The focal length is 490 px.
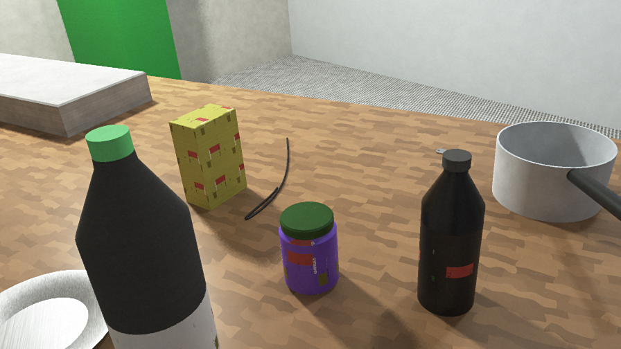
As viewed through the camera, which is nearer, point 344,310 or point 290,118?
point 344,310

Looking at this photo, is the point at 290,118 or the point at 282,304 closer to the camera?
the point at 282,304

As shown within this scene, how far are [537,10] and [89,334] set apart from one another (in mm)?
2684

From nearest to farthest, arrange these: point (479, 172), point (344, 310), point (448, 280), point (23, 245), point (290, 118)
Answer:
point (448, 280) → point (344, 310) → point (23, 245) → point (479, 172) → point (290, 118)

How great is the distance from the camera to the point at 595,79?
2.487m

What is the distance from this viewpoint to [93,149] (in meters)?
0.341

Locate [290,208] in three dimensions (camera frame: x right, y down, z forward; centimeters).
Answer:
(-2.6, 4.4, 62.7)

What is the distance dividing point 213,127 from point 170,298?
0.446 m

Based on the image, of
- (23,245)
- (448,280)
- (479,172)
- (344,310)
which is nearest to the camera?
(448,280)

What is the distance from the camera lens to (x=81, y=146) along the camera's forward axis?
1.111 meters

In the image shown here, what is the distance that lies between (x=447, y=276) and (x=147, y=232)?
34.9 centimetres

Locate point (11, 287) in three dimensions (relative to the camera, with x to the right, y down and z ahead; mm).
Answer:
(-408, 155, 664)

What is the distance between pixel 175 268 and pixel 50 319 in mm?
355

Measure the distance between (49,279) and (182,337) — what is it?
1.236 ft

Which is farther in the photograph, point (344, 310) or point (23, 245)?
point (23, 245)

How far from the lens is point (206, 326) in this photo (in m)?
0.426

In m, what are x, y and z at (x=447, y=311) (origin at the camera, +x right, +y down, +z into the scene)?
(0.164, 0.164, 0.582)

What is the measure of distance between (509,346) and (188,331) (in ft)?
1.164

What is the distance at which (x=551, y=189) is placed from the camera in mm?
710

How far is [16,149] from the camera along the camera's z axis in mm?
1123

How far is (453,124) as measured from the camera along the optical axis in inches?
42.21

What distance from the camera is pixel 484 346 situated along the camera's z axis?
1.782ft

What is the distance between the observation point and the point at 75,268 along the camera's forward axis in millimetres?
718
